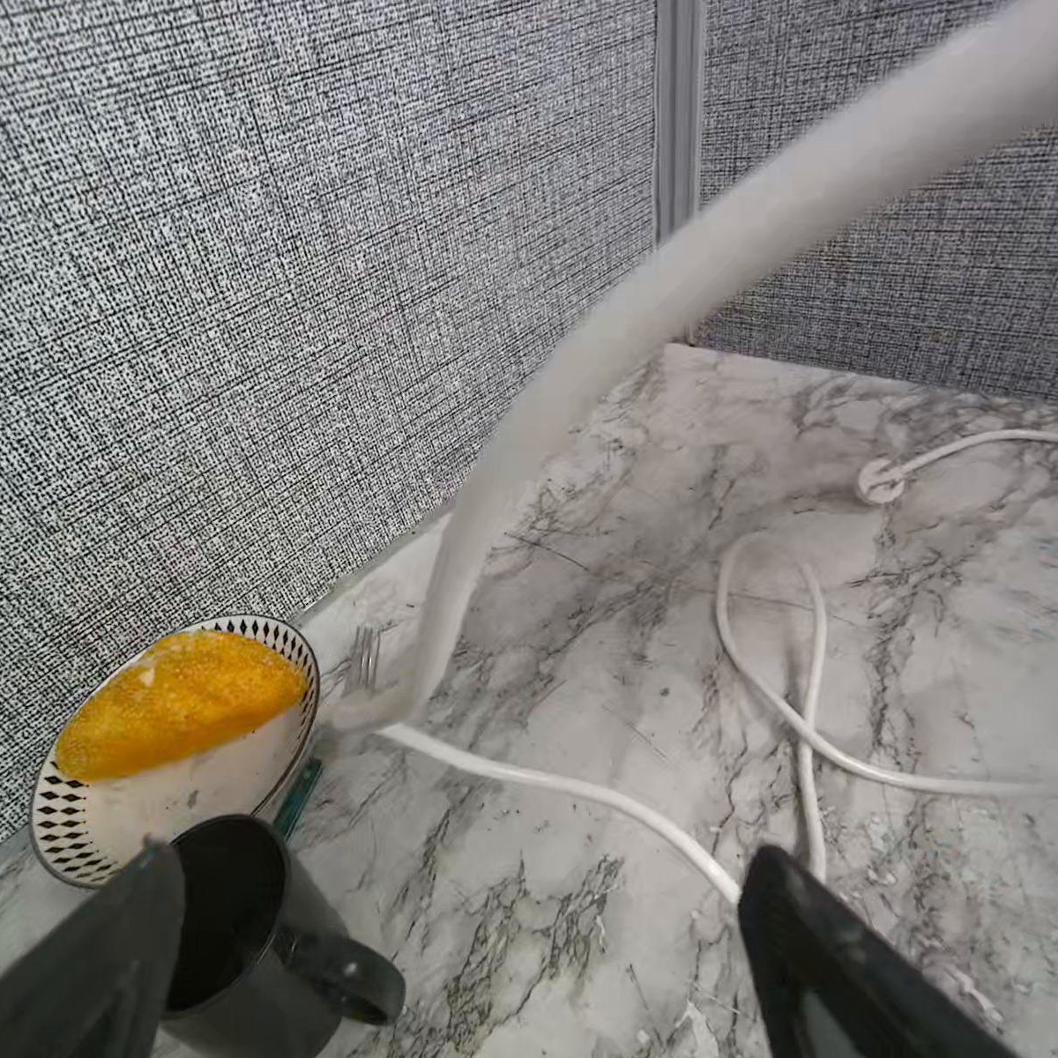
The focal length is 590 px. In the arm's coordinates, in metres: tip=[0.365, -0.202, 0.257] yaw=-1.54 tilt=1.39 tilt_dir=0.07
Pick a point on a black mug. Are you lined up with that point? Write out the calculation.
Black mug: at (271, 967)
Where the gripper would land if lowered vertically: below the picture
Error right in the picture ≈ -0.110 m
Error up in the picture ≈ 0.050 m
Picture right, in the arm's axes = (cos(yaw), sin(yaw)) = (cos(-1.54), sin(-1.54)) = (0.031, -1.000)
Picture up, in the arm's axes = (-sin(yaw), cos(yaw)) = (1.000, 0.031)
Move = error right · picture right + error up · picture up = -0.110 · (0.031, -1.000) + 0.050 · (1.000, 0.031) = (0.047, 0.112) m
New position = tip + move = (0.365, -0.202) + (0.047, 0.112) = (0.412, -0.090) m
Distance to move = √(0.047² + 0.112²) = 0.121 m
Lined up (within 0.02 m)? 0.121 ≥ 0.02, so no
